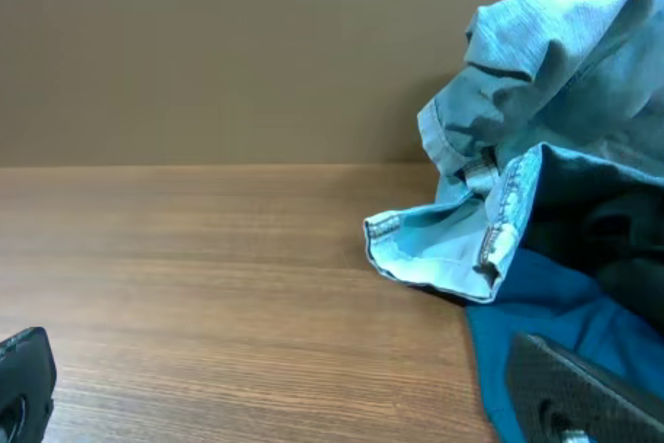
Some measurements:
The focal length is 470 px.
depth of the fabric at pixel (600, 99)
About 14.9 inches.

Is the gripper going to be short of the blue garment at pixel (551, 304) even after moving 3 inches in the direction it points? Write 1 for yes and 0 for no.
1

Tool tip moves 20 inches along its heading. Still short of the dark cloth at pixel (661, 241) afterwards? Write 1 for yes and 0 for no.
0

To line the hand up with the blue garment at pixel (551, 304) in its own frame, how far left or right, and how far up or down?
Move the gripper 7.1 inches to the right and 5.6 inches down.

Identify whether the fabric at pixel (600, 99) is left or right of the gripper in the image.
Right.

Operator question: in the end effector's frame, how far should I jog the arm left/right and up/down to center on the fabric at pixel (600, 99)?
The sideways and vertical offset from the gripper's axis to the fabric at pixel (600, 99) is 9.8 inches to the right and 1.0 inches down.

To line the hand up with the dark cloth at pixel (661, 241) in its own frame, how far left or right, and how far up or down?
In gripper coordinates, pointing the fingers straight at the dark cloth at pixel (661, 241) calls for a shift of 9.6 inches to the right and 3.7 inches down.

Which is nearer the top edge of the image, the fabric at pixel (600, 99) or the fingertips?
The fabric at pixel (600, 99) is nearer the top of the image than the fingertips.

